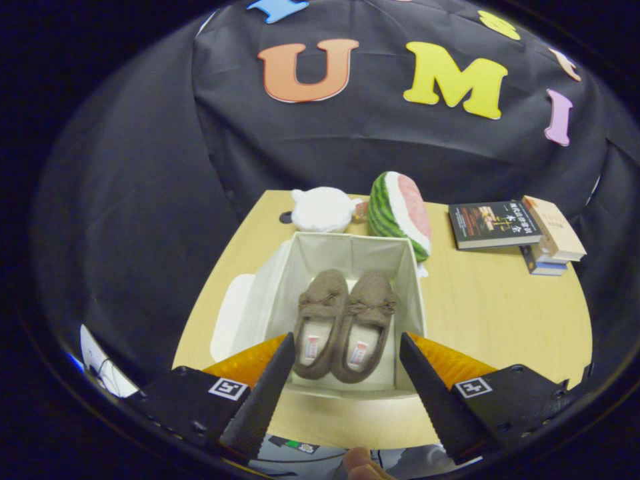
the spot at (x=343, y=298) depth: 13 in
depth order the spot at (x=329, y=325) vs the spot at (x=414, y=120) - farther: the spot at (x=414, y=120)
farther target (the spot at (x=283, y=114), the spot at (x=474, y=285)): the spot at (x=283, y=114)
est. distance the spot at (x=499, y=366) to the spot at (x=474, y=285): 9 in
